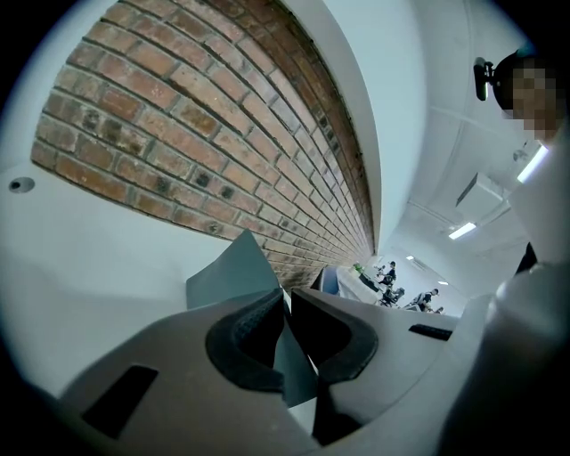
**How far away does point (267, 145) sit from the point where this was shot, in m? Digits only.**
0.367

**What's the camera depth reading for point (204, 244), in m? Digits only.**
0.344

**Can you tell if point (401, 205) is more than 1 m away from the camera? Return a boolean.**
true

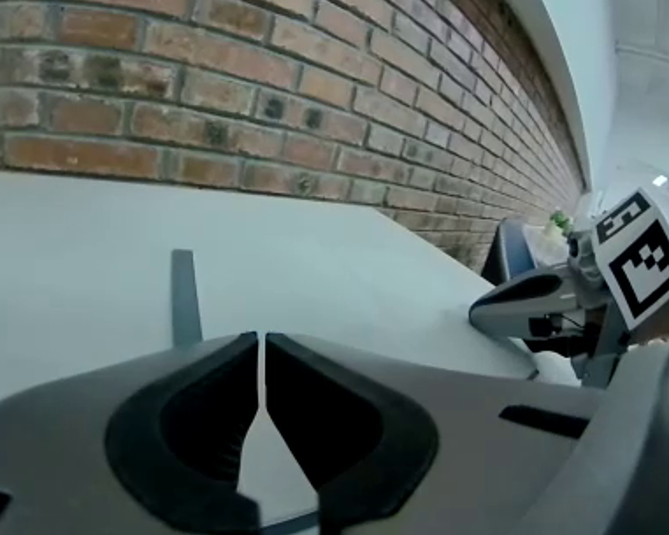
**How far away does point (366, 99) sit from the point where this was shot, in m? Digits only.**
0.449

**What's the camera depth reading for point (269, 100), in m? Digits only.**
0.347

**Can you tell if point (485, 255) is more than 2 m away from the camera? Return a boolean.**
false

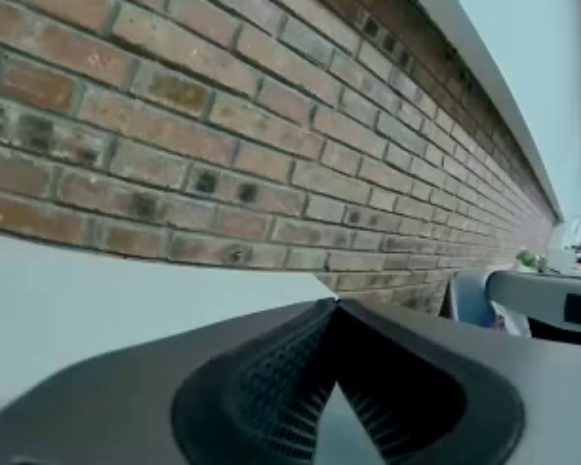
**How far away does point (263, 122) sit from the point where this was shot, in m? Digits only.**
0.472

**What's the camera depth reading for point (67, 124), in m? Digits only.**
0.327

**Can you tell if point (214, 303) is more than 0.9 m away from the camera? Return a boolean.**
false

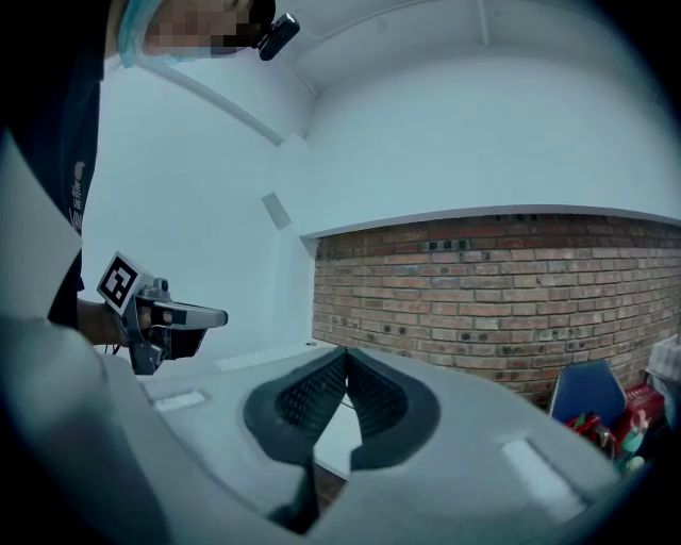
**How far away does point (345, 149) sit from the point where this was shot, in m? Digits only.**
0.905

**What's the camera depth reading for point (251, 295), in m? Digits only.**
0.881

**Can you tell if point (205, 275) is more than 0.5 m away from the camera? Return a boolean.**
true

